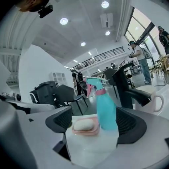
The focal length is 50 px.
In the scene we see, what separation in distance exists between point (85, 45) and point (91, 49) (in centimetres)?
100.1

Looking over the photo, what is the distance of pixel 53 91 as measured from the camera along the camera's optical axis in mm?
1139

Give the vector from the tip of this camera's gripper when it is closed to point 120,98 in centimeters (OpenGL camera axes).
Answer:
(10.9, 0.3, -3.0)

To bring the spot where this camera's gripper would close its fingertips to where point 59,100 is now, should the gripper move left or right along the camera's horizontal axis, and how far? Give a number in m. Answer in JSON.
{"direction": "left", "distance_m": 0.649}

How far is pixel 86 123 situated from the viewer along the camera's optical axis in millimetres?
186

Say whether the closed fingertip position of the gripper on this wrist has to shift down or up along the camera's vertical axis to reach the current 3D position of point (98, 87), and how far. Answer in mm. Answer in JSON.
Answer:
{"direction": "up", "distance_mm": 43}

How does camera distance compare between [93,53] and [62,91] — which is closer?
[62,91]

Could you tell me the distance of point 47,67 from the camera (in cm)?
245.1

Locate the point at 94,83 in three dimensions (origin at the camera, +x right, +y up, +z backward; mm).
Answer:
(34, 4, -165)

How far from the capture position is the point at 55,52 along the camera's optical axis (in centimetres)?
497.6

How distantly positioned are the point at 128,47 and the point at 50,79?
704.8 cm

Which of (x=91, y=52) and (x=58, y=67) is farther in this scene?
(x=91, y=52)

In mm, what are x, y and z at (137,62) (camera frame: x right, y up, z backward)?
(4629, 1998, -2708)

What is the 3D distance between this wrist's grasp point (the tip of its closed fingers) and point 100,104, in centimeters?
5.8

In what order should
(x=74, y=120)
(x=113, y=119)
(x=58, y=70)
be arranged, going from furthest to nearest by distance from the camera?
1. (x=58, y=70)
2. (x=74, y=120)
3. (x=113, y=119)

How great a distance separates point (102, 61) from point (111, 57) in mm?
1083

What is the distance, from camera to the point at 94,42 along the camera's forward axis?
4.715 metres

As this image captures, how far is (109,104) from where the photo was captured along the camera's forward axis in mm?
137

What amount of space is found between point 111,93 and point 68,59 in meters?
7.312

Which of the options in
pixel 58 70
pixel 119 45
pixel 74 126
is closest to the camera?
pixel 74 126

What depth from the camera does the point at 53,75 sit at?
2.494 m

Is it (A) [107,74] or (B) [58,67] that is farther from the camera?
(B) [58,67]

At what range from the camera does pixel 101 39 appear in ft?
14.125

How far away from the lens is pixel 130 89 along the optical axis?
98 mm

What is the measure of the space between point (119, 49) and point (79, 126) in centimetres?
712.0

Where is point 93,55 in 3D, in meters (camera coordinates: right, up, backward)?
(1.126, 3.811, -5.826)

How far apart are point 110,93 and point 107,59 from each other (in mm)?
4702
